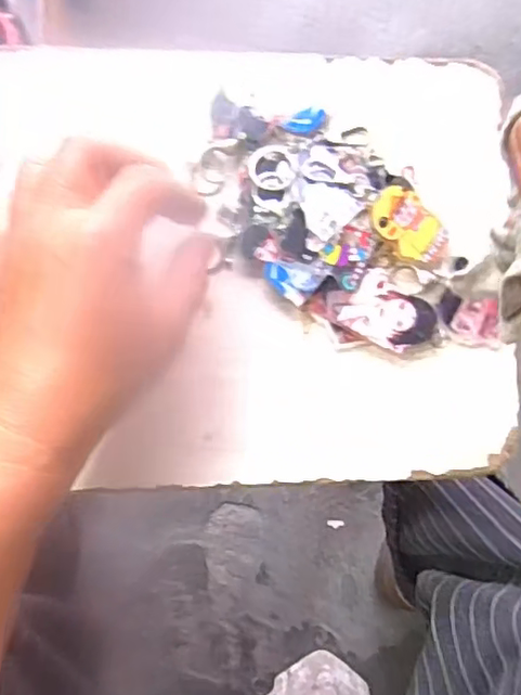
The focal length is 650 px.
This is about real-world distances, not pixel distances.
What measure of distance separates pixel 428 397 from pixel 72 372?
7.57 inches

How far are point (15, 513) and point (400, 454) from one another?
0.195 meters

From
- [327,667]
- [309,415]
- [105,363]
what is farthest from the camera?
[327,667]

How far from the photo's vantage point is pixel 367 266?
0.351 meters

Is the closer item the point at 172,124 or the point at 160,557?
the point at 172,124

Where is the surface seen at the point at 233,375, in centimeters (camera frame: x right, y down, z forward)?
(-1.4, 1.5, 35.1)

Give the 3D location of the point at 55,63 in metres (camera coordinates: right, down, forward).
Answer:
(-0.106, -0.147, 0.353)

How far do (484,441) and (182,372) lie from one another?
6.57 inches

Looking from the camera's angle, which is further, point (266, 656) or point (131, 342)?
point (266, 656)

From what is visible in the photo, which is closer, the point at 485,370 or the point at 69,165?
the point at 69,165

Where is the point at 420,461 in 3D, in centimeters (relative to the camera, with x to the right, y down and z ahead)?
(8.7, 6.2, 34.7)

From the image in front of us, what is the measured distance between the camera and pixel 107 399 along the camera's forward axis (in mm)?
260

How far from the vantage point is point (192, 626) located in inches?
29.97

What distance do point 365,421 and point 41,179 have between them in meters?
0.196

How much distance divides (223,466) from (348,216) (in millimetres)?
147

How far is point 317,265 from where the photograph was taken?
347mm

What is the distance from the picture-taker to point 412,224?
34.9cm

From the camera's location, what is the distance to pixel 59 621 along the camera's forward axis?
387 millimetres

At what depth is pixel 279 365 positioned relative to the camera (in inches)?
13.89

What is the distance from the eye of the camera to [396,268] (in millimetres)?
358

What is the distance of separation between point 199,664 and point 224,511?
0.604ft

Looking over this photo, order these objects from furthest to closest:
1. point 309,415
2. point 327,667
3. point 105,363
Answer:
point 327,667, point 309,415, point 105,363

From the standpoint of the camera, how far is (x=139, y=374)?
26.4cm
